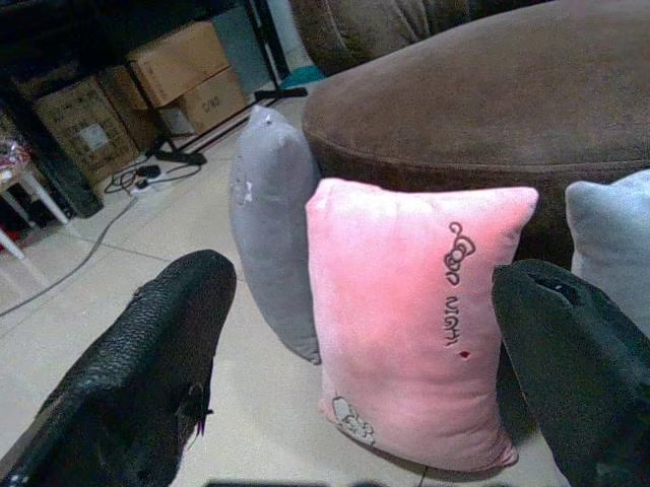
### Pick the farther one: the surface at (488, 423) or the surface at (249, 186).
the surface at (249, 186)

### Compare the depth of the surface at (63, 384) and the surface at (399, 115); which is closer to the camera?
the surface at (63, 384)

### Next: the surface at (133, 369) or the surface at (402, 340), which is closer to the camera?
the surface at (133, 369)

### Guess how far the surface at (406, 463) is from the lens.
about 21.6 inches

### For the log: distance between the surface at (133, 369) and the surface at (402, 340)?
about 15.3 inches

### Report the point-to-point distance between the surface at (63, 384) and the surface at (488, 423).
about 19.0 inches

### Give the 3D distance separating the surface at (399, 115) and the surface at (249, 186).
about 8.8 inches

